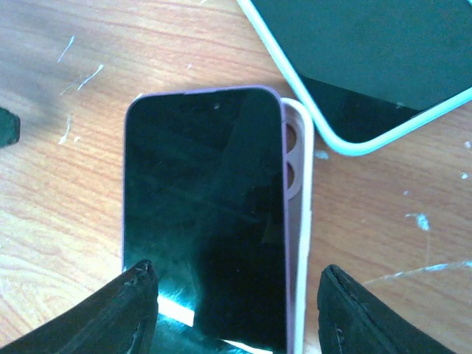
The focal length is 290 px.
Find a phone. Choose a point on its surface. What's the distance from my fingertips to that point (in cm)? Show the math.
Where the fingertips would meet: at (240, 273), depth ≈ 9.6 cm
Phone: at (205, 202), depth ≈ 12.1 cm
Forward = object depth - fingertip depth = 12.1 - 9.6 = 2.5 cm
Right of the fingertips ≈ -1.4 cm
Down from the fingertips ≈ -2.1 cm
Distance = √(forward² + right² + down²) = √(2.5² + (-1.4)² + (-2.1)²) = 3.6 cm
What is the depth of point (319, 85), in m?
0.123
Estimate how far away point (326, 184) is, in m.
0.128
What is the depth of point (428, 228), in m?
0.116
